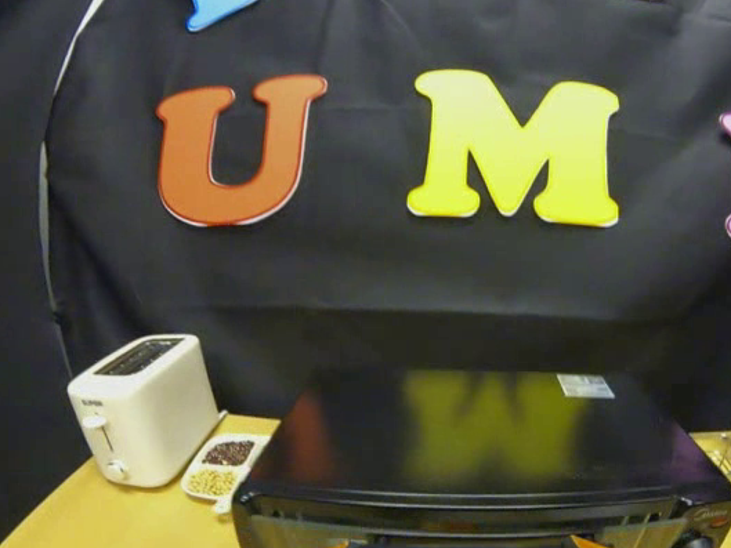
Estimate how far from the lens the white toaster at (144, 406) is.
=> 43.5 centimetres
Figure out the depth difference between the surface at (231, 436) and the closer black electric oven at (480, 467)
=> 33.9 centimetres
Determine whether the little white dish at (223, 467) is positioned farther from the camera than the surface at (586, 515).
=> Yes
Range to the surface at (448, 458)?
=> 24.2 centimetres
How far off is the surface at (509, 356) from whoever took this picture?
=> 62.5 centimetres
Is the surface at (145, 122) in excess of 93 centimetres from the lens?
=> No
From the camera's point of view, is the surface at (453, 333) more than 40 centimetres away?
=> Yes
